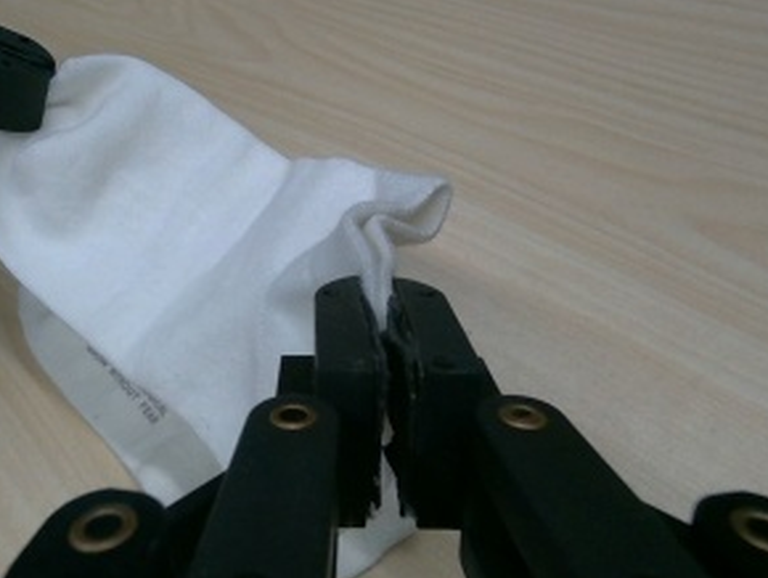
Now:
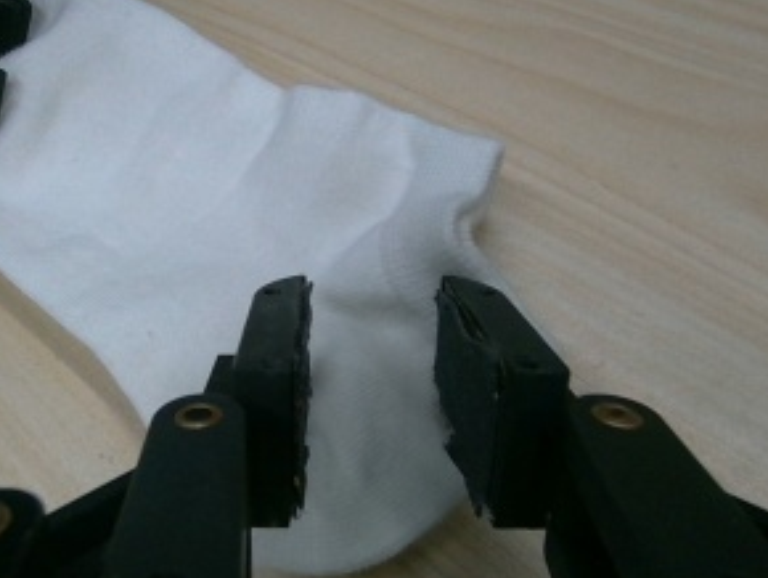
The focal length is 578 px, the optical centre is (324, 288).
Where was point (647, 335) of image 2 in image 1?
[634, 308]
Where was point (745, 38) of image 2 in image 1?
[694, 124]
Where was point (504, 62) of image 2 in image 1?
[534, 140]
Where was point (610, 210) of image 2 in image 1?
[608, 234]
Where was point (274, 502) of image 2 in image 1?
on the gripper
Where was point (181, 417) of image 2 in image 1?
on the gripper
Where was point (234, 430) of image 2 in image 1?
on the gripper
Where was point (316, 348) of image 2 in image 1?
hidden
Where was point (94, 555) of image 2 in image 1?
on the gripper
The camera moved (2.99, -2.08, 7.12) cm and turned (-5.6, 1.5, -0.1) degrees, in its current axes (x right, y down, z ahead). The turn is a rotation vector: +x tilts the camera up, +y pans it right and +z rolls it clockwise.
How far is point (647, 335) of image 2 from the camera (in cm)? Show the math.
Match in image 1: (634, 308)
Lens distortion: small
Without the rotation = (634, 308) rotated by (5.6, -1.5, 0.1) degrees = (615, 252)
Parallax in y = 252 - 335 = -83 px
Pixels from centre = 252 - 288 = -36 px
Depth = (focal length × move down - pixels from centre × move ahead) / parallax = (578 × (-2.08) - (-36) × 7.12) / (-83) = (-1202.24 - (-256.32)) / (-83) = -945.92 / (-83) = 11.4 cm
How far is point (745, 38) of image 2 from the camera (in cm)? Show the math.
Match in image 1: (694, 124)
Lens distortion: small
Without the rotation = (694, 124) rotated by (5.6, -1.5, 0.1) degrees = (685, 65)
Parallax in x = 685 - 745 = -60 px
Pixels from centre = 685 - 324 = 361 px
Depth = (focal length × move right - pixels from centre × move ahead) / parallax = (578 × 2.99 - 361 × 7.12) / (-60) = (1728.22 - 2570.32) / (-60) = -842.1 / (-60) = 14.0 cm
